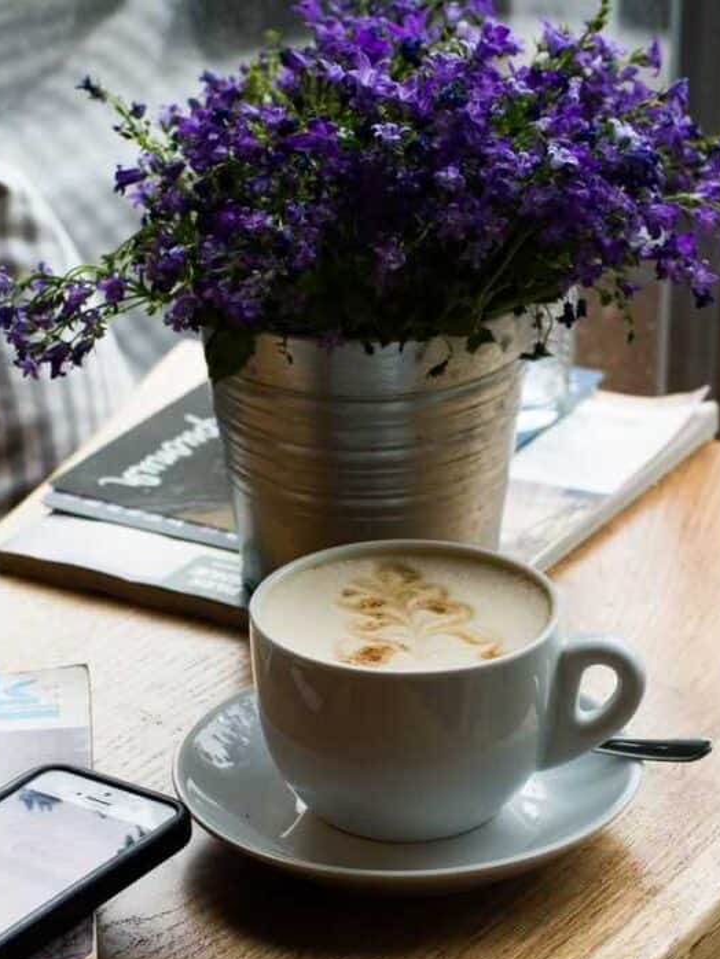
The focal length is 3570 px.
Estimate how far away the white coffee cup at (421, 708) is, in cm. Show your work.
Edges: (254, 691), (645, 691)
Actual span ≈ 13.2 cm
Span in pixels = 645 - 254 = 391 px
Depth = focal length · actual span / span in pixels = 3570 · 13.2 / 391 = 120.5 cm
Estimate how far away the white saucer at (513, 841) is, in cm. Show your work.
Edges: (175, 753), (603, 829)
Actual span ≈ 15.1 cm
Span in pixels = √((603 - 175)² + (829 - 753)²) = 435 px
Depth = focal length · actual span / span in pixels = 3570 · 15.1 / 435 = 123.9 cm
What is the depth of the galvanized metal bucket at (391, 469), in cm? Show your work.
Edges: (213, 404), (519, 404)
Actual span ≈ 11.5 cm
Span in pixels = 519 - 213 = 306 px
Depth = focal length · actual span / span in pixels = 3570 · 11.5 / 306 = 134.2 cm
